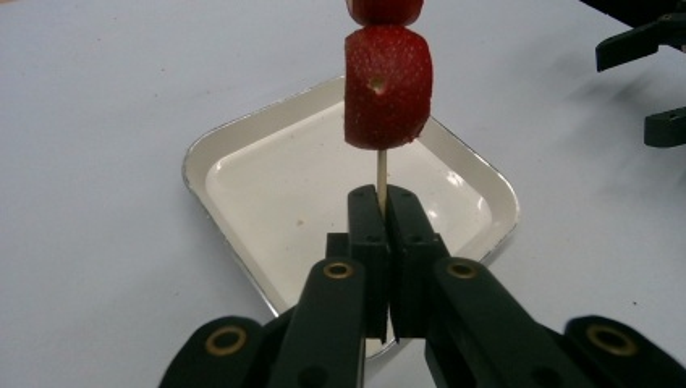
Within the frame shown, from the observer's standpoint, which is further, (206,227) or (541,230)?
(541,230)

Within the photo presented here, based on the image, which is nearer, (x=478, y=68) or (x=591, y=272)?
(x=591, y=272)

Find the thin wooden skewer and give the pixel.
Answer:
(381, 172)

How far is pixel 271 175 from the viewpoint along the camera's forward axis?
8.26 inches

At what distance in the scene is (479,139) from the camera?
0.25 m

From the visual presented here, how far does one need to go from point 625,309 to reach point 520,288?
0.193 feet

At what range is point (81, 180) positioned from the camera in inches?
7.71

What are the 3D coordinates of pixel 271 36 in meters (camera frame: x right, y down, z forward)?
(-0.061, -0.132, 0.293)

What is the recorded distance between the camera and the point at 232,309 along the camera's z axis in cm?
16.6

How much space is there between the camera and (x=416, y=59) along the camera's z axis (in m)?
0.08

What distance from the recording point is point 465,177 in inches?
8.82

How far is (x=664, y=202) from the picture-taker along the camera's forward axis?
0.24m

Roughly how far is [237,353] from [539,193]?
23.0cm

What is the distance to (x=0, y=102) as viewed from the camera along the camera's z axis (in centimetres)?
22.0

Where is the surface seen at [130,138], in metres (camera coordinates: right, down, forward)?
(-0.132, -0.035, 0.216)

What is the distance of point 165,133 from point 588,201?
278 millimetres

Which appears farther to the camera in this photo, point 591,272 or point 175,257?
point 591,272
